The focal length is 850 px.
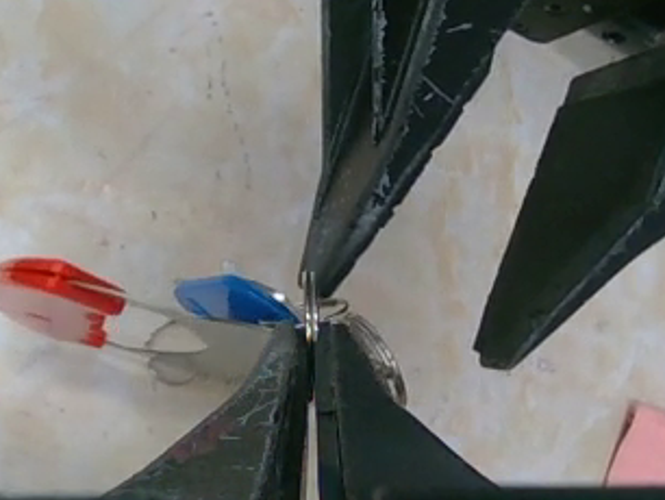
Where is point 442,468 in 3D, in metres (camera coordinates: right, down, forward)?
(0.011, 0.022, 0.086)

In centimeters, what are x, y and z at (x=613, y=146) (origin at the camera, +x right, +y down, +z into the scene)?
(6.2, -2.3, 18.7)

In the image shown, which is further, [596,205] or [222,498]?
[596,205]

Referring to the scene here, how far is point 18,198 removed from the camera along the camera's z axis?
0.279 m

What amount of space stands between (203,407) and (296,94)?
0.123 m

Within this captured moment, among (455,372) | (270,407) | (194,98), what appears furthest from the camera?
(455,372)

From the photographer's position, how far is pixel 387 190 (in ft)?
0.539

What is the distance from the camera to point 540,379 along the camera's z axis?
36.1 cm

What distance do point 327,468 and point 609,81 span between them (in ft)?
0.470

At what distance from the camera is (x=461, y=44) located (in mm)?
148

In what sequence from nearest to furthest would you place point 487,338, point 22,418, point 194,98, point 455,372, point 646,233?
point 646,233
point 487,338
point 22,418
point 194,98
point 455,372

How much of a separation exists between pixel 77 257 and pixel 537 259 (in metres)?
0.159

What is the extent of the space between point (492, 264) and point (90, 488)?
18.2cm

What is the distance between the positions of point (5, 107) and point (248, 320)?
0.521 feet

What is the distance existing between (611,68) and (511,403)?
0.187 metres

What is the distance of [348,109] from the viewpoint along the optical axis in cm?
18.8

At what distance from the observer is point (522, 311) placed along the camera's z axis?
0.193 m

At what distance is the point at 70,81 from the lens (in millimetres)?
292

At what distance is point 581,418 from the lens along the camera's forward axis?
368 mm

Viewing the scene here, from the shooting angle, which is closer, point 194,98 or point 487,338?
point 487,338

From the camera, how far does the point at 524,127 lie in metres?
0.377

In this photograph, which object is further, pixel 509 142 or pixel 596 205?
pixel 509 142

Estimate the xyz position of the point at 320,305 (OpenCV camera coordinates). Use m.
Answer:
(-0.002, 0.011, 0.170)
